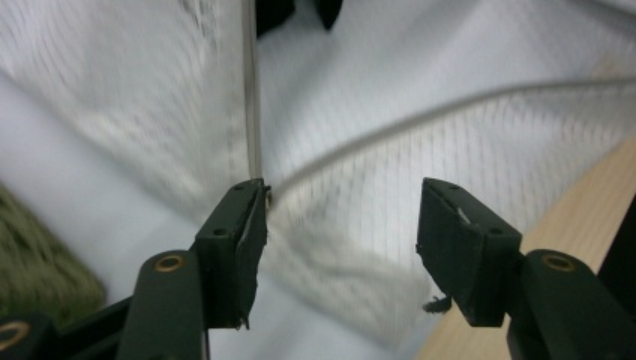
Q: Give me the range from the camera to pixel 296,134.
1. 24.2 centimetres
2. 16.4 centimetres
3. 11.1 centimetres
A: 2
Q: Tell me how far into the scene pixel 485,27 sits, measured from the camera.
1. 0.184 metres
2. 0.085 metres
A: 1
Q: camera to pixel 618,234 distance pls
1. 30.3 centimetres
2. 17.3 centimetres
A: 2
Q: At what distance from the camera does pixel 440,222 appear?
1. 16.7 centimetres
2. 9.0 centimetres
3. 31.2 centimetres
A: 2
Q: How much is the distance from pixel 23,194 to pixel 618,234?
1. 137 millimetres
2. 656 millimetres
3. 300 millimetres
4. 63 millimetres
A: 3
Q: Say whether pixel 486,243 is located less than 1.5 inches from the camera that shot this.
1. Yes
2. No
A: 2
